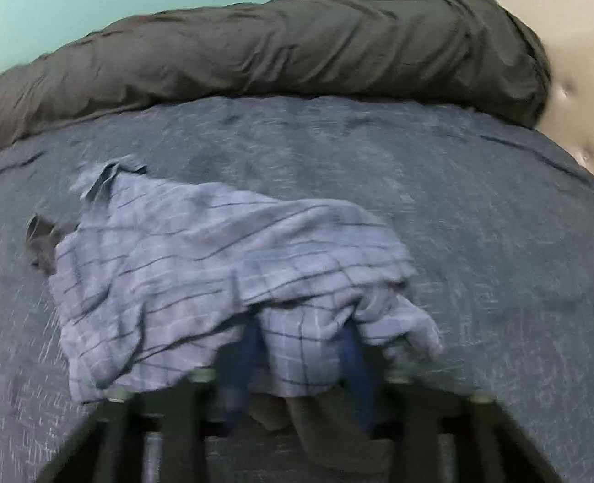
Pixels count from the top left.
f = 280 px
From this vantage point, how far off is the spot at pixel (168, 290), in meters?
The spot at pixel (168, 290) sits about 0.122 m away.
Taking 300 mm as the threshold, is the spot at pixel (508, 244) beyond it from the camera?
no
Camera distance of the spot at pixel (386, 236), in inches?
Depth: 5.2 in.
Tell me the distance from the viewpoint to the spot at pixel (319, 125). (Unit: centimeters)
Roughly 35.4 cm.
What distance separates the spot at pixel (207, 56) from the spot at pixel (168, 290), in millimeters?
About 425 mm.
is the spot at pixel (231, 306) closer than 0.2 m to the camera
yes
